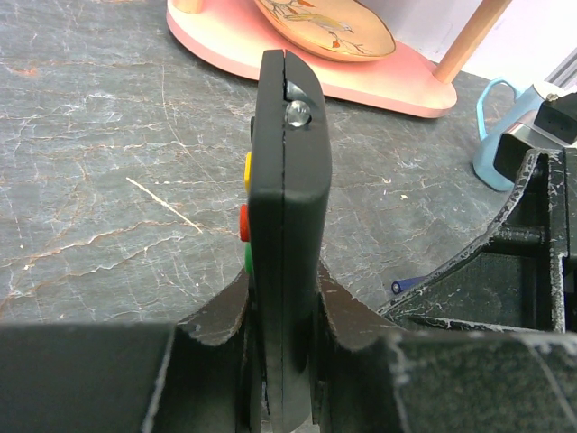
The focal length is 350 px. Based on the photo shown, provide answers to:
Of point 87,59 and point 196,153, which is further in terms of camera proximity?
point 87,59

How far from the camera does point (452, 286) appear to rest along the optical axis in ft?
0.47

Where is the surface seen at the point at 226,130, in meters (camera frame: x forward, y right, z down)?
(0.326, -0.062, -0.080)

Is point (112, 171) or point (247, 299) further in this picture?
point (112, 171)

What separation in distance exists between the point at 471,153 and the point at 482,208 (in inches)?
4.18

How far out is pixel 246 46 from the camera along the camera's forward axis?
37.3cm

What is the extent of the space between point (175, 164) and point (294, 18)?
27.2cm

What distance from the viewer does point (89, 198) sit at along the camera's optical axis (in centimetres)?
23.7

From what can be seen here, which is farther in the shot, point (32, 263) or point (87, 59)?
point (87, 59)

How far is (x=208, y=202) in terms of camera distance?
0.882 ft

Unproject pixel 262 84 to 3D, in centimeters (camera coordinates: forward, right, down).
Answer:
(7.1, -0.6, -2.7)

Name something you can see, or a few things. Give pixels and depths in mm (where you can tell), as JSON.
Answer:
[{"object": "counter", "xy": [108, 162], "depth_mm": 259}, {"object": "remote control", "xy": [290, 198], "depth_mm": 55}, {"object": "blue battery", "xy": [402, 284]}]

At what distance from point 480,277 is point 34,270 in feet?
0.75

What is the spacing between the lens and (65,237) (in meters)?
0.21

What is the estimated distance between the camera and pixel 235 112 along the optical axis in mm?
347

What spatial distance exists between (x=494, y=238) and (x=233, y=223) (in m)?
0.18

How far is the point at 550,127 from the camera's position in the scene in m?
0.19

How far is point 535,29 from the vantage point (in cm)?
65.4
